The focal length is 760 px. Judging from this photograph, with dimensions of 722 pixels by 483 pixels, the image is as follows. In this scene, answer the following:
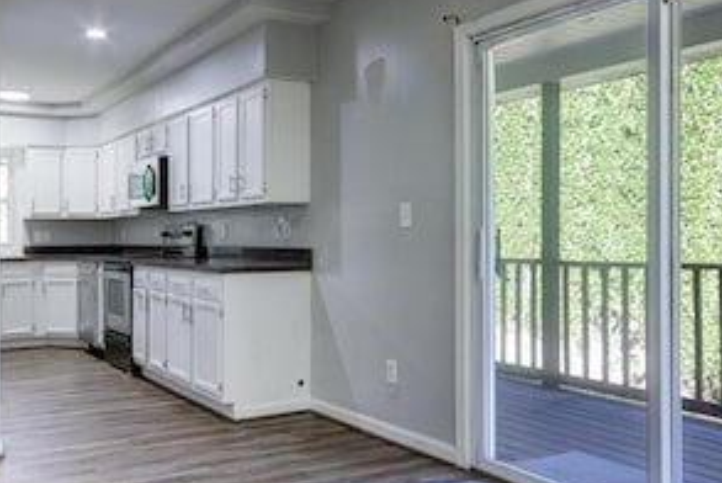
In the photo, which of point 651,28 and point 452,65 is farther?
point 452,65

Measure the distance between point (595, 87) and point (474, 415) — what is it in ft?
5.24

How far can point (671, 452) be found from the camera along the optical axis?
9.84 ft

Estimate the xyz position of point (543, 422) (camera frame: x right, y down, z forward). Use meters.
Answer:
(0.85, 0.87, 3.88)

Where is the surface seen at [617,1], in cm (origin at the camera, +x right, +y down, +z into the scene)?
(98, -94, 310)

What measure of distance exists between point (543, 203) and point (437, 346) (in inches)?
35.8

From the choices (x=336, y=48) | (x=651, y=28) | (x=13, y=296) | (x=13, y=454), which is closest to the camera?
(x=651, y=28)

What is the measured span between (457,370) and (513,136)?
1.15 meters

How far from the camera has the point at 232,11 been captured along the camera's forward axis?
4.61m

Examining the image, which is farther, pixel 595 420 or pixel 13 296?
pixel 13 296

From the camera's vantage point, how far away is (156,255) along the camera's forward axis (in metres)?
7.17

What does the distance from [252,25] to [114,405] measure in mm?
2649

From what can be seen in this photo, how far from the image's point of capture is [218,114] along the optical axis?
5276 mm

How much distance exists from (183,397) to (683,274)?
3.32m

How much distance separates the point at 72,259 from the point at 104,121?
151 centimetres

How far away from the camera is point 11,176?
7643 mm

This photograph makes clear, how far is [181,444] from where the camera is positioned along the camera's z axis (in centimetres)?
403

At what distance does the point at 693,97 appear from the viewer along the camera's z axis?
9.98 feet

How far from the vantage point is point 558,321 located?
12.6 ft

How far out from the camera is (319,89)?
191 inches

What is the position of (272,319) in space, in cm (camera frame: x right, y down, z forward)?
(-58, 49, 478)

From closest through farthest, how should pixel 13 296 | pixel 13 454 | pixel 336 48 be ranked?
pixel 13 454
pixel 336 48
pixel 13 296

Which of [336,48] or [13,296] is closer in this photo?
[336,48]
